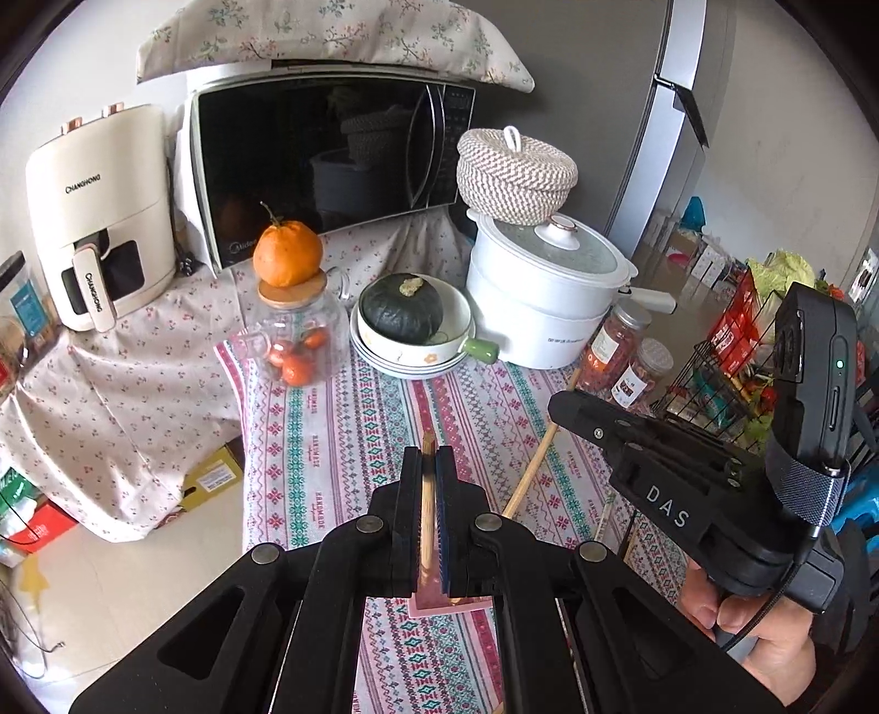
Would a computed width ratio of the white pot @ (544, 286) over the dark squash below one be a mistake? -> yes
Would a sleeve tailored to the dark squash be too loose on the white pot @ (544, 286)? -> no
